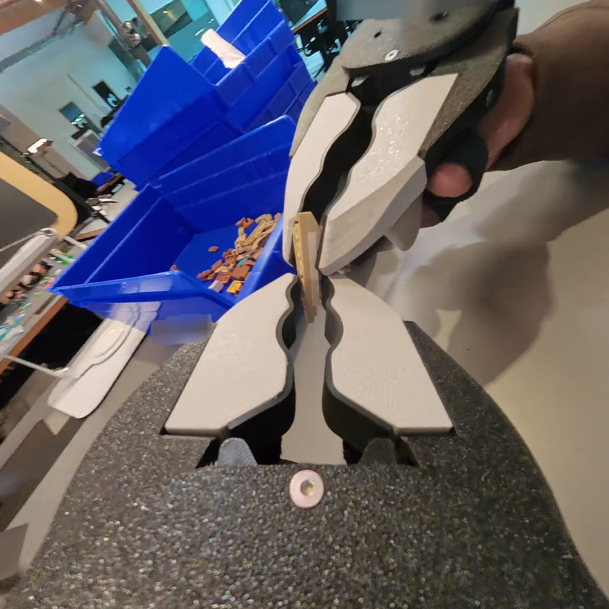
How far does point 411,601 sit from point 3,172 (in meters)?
0.633

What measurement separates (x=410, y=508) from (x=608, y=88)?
0.245 metres

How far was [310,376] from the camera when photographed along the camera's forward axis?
0.802ft

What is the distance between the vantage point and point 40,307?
1397 millimetres

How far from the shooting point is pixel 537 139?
16.7cm

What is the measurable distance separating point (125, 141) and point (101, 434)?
0.486m

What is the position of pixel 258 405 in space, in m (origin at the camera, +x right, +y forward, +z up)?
(-0.011, 0.069, -0.024)

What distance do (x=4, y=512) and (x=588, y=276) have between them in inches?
24.52

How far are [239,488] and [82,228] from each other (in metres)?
2.288

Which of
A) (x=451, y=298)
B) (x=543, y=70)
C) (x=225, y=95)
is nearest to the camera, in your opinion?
(x=543, y=70)

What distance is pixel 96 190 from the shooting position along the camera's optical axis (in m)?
3.247

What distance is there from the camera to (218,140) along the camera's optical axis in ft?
1.149

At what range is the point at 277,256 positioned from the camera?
248 millimetres

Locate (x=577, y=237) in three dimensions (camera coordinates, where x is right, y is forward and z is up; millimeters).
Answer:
(196, 197, 48)

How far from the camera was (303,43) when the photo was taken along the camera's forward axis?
3.475 m

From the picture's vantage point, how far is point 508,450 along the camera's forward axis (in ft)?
0.194

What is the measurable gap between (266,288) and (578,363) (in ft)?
0.595

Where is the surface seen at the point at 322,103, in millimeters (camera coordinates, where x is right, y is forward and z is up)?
(10, 145, 106)

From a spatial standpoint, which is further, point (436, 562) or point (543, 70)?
point (543, 70)

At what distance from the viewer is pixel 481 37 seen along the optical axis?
0.353 feet

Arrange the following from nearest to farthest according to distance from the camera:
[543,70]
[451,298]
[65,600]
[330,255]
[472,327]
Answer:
[65,600], [330,255], [543,70], [472,327], [451,298]

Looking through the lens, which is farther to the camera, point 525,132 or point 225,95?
point 225,95
